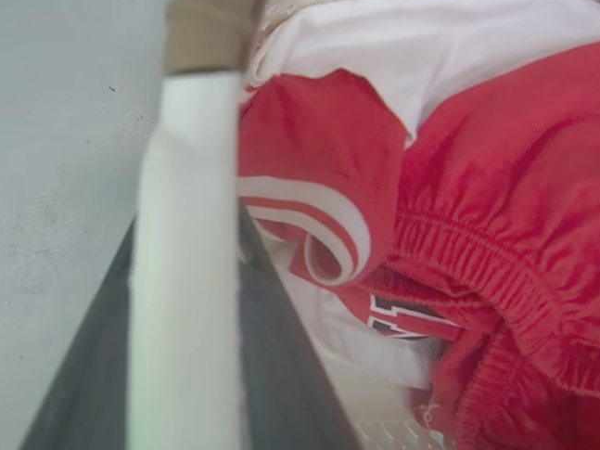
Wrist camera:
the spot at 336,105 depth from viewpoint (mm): 166
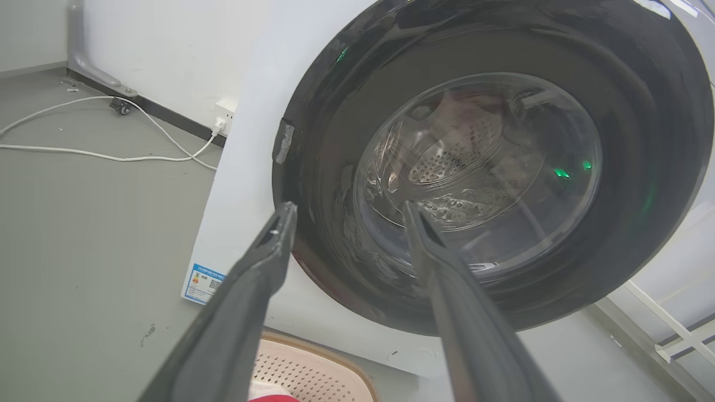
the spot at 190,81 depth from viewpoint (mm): 929
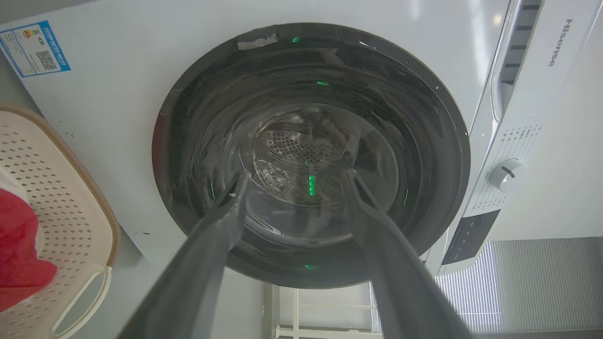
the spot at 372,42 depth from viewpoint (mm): 269
